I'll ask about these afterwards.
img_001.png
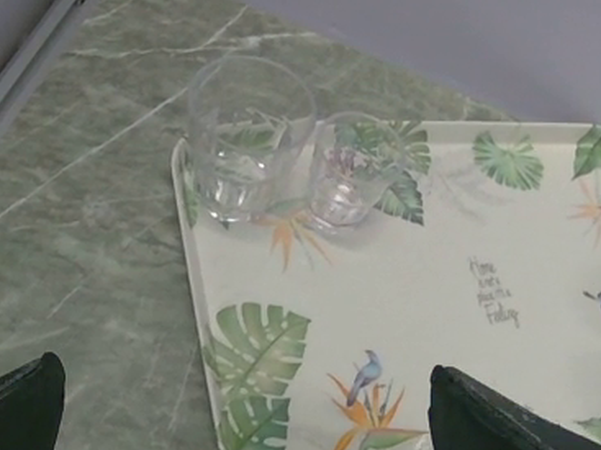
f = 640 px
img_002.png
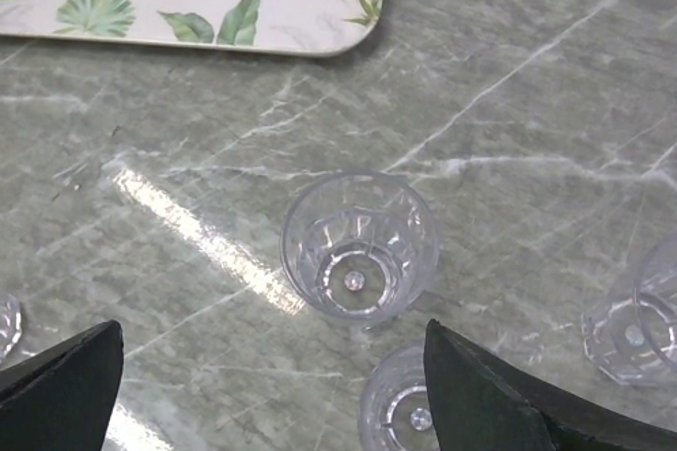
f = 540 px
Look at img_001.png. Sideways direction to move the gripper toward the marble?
left
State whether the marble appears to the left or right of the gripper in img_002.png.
right
